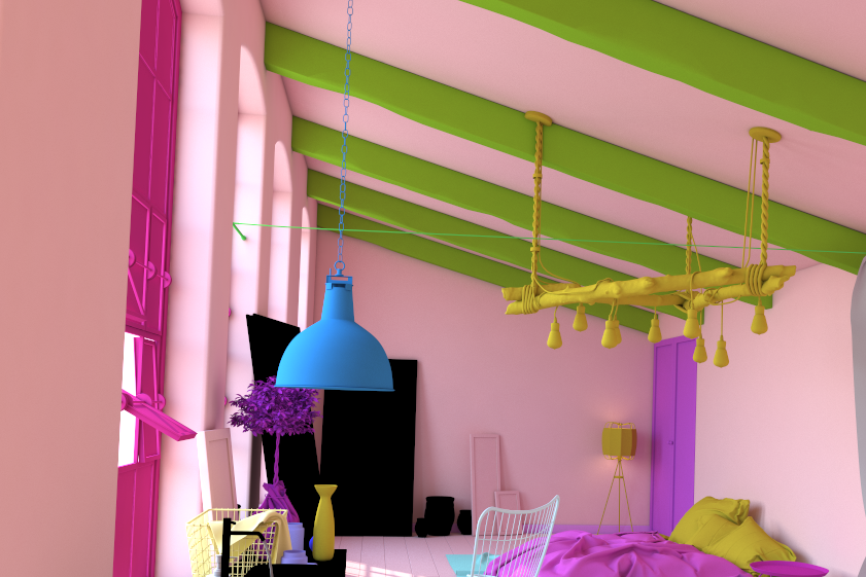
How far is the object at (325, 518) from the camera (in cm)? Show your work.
Opposite edges: (325, 484), (321, 561)
Physical size: about 40.1 cm
Apparent size = sqrt((325 - 321)^2 + (561 - 484)^2) = 77 px
Focal length: about 910 px
Distance = focal length * physical size / apparent size = 910 * 40.1 / 77 = 473.9 cm
